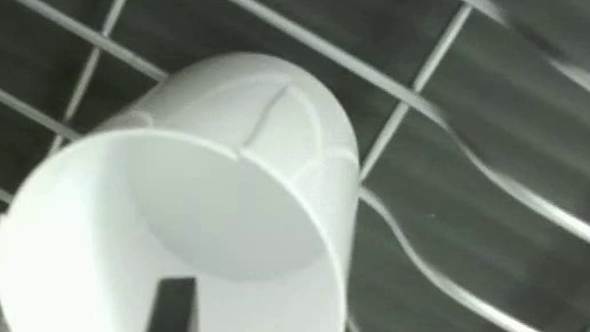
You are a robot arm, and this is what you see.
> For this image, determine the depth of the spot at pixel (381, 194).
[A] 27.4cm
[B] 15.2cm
[A] 27.4cm
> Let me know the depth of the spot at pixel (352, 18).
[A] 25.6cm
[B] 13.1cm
[A] 25.6cm
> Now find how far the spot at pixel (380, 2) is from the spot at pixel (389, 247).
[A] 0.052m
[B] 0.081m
[B] 0.081m
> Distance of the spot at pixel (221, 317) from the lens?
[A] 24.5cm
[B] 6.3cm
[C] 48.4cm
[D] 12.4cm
[A] 24.5cm
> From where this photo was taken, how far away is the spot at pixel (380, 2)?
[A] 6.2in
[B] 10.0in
[B] 10.0in
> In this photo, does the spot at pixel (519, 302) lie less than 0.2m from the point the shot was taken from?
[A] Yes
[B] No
[B] No
